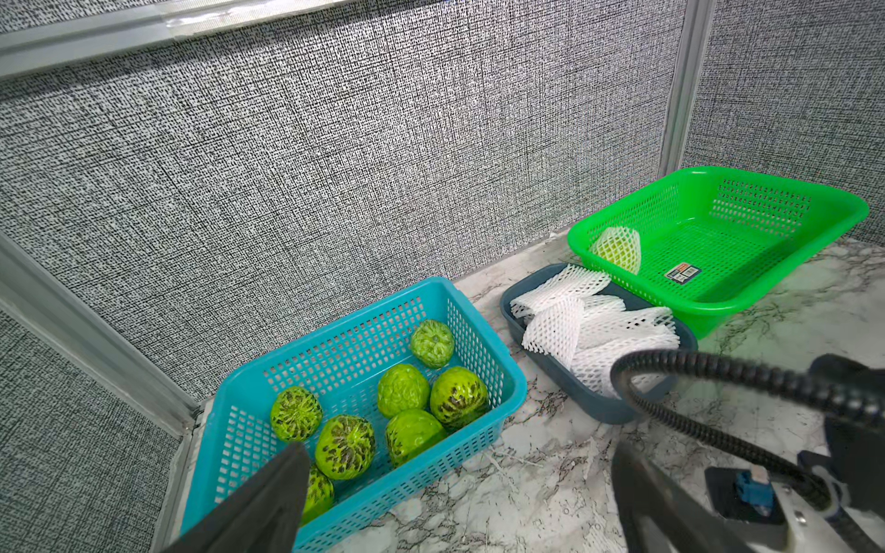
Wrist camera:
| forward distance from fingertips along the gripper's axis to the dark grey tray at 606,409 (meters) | 0.186 |
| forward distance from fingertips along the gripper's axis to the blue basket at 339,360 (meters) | 0.312 |
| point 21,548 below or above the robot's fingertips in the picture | below |
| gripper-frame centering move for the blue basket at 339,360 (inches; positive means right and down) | [-6.9, 9.0] |
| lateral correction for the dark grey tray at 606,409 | right |
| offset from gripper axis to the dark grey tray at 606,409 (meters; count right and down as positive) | [0.172, 0.188] |
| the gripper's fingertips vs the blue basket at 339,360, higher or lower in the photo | lower |
